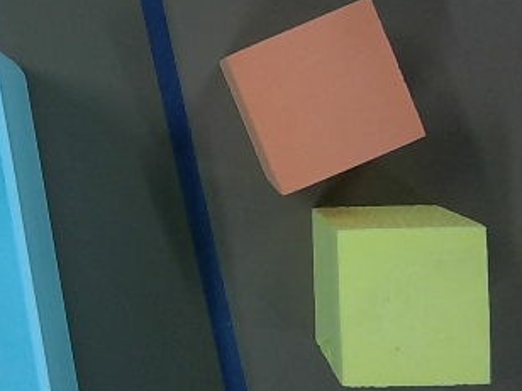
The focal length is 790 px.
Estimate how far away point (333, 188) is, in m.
0.377
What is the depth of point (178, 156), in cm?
37.7
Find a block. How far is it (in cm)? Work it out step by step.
Location: (400, 278)
Edge pixels: (315, 298), (487, 294)
Span in the image = √((487 − 315)² + (298 − 294)²) = 172 px
Real span ≈ 7.4 cm
Distance = focal length × real span ÷ span in the image = 790 × 7.4 ÷ 172 = 34.0 cm
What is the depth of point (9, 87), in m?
0.314
